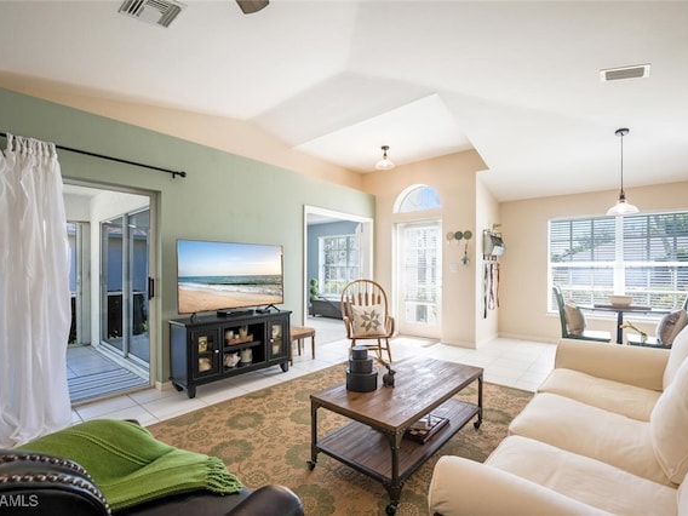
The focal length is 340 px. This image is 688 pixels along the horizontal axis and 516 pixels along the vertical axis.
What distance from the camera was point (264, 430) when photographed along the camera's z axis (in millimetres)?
2519

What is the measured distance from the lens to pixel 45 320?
8.13ft

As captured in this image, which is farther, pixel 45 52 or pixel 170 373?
pixel 170 373

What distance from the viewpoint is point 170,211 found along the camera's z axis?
339 cm

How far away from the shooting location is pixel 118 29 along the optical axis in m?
2.32

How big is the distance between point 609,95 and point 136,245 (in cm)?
494

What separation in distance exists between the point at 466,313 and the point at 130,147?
466 cm

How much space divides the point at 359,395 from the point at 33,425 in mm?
2349

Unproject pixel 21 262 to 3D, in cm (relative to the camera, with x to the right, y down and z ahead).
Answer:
(-231, 3, 241)

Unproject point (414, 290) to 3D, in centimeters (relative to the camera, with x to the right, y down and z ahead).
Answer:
(124, 56, 592)

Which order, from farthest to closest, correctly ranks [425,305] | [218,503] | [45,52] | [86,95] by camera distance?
[425,305] > [86,95] > [45,52] > [218,503]

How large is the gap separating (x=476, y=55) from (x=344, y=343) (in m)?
4.15

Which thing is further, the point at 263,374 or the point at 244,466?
the point at 263,374

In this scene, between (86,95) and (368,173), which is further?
(368,173)

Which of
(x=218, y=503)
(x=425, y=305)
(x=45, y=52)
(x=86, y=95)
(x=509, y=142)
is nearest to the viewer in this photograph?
(x=218, y=503)

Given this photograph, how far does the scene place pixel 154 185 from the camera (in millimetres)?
3270

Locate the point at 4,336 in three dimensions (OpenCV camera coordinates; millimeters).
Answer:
(-2374, 546, 2348)

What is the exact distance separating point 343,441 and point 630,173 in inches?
199

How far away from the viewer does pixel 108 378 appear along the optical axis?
11.9 feet

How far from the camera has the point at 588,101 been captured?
3.13 m

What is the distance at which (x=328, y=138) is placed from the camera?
4.66 m

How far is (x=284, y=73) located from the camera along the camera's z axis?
3.17 metres

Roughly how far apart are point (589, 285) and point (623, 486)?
193 inches
